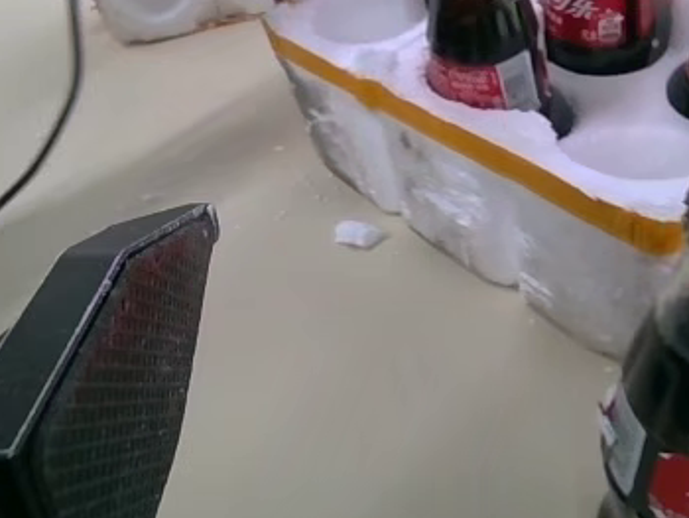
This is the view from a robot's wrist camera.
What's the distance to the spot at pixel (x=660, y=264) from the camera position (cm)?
I'd estimate 27 cm.
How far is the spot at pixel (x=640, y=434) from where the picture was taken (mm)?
Depth: 206 mm.
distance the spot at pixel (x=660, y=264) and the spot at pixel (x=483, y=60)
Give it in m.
I get 0.11 m.
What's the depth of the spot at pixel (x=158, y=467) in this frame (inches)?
It's roughly 3 in from the lens.
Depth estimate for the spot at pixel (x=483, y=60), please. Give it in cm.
I'd estimate 32 cm.
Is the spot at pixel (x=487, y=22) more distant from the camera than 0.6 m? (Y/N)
N
